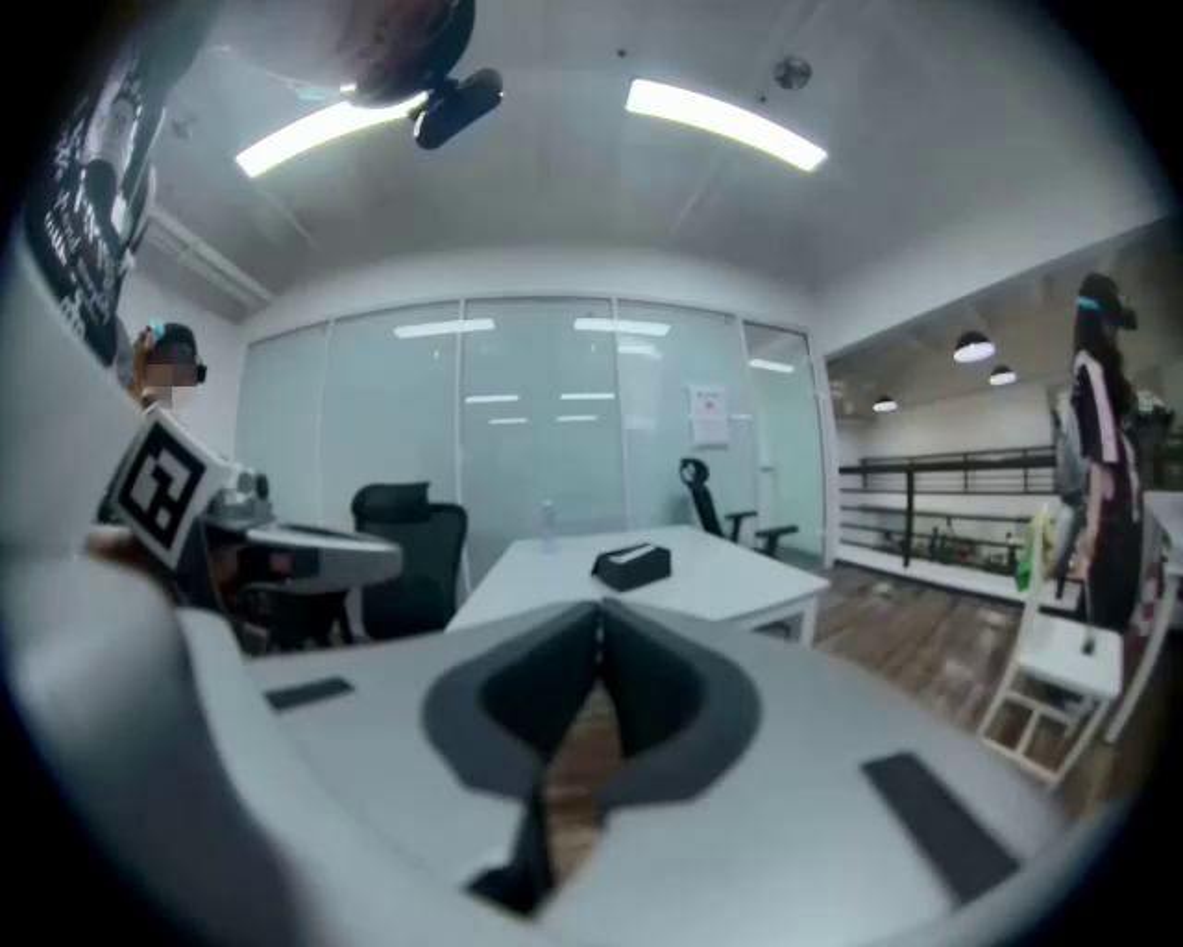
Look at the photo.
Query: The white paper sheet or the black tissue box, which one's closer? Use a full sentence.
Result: From the camera's viewpoint, the closer of the black tissue box and the white paper sheet is the black tissue box.
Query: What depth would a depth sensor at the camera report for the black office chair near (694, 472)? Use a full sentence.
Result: In this image, the depth of the black office chair near (694, 472) is roughly 163.5 centimeters.
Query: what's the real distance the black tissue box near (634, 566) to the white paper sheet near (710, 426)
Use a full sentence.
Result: The 3D distance between the black tissue box near (634, 566) and the white paper sheet near (710, 426) comes to 152.2 centimeters.
